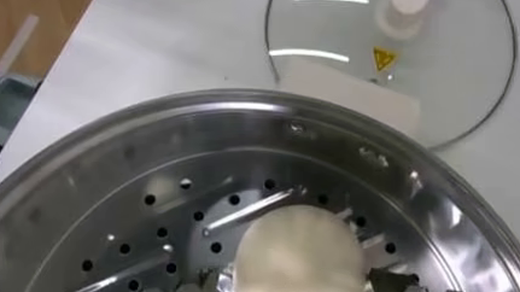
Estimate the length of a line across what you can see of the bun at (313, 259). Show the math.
Actual span ≈ 7.3 cm
Opposite edges: (235, 259), (363, 259)
Span in pixels = 363 − 235 = 128 px
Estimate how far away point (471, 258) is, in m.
0.21
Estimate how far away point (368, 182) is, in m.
0.25
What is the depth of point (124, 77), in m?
0.43
